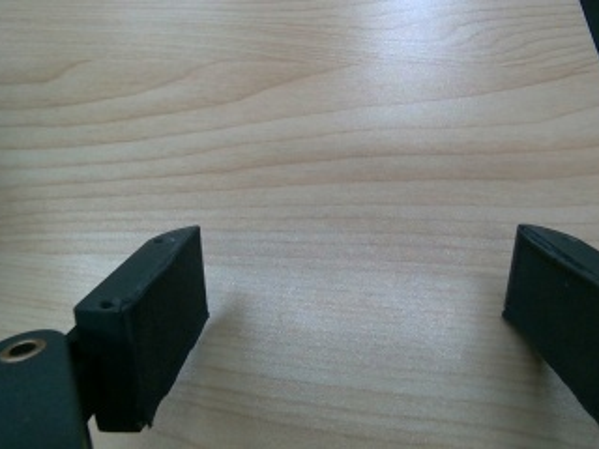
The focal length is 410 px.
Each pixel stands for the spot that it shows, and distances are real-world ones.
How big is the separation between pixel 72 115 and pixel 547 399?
6.90 inches

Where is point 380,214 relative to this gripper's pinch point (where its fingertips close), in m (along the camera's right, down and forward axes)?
(0.009, -0.009, 0.007)

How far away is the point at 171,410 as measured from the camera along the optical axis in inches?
3.91

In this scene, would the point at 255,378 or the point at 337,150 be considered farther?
the point at 337,150

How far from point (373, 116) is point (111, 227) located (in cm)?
9.2

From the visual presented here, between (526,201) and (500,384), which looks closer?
(500,384)

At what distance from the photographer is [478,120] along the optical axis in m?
0.132

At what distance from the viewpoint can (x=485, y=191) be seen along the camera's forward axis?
119 mm

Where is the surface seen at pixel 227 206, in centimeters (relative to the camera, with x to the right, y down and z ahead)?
(-2.2, -0.5, 12.7)

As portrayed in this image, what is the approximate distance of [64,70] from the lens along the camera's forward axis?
0.169m

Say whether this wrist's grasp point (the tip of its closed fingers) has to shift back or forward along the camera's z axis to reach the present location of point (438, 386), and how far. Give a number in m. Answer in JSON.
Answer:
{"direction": "back", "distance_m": 0.017}

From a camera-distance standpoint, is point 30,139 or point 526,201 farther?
point 30,139

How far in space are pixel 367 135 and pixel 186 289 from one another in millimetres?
81

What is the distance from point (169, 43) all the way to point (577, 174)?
6.26 inches

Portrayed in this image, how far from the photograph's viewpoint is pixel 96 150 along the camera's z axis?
0.144 meters

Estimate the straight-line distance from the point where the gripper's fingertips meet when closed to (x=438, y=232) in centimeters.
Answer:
2.5

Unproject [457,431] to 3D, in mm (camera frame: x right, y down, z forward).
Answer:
(36, 47, 89)

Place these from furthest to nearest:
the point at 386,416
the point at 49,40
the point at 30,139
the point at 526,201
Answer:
the point at 49,40
the point at 30,139
the point at 526,201
the point at 386,416

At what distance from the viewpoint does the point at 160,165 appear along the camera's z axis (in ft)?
0.453

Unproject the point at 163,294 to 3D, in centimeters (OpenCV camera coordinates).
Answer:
(-2.4, 1.2, 7.4)

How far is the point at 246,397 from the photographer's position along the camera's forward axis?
9.8 centimetres

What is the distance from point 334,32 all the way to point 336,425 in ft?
0.466

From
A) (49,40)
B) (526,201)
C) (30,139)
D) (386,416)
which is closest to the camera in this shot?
(386,416)

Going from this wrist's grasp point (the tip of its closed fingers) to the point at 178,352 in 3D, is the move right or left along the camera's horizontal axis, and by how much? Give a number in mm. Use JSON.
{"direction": "left", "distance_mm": 39}

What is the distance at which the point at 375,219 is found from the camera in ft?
0.388

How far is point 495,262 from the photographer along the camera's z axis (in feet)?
0.352

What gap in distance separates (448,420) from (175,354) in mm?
62
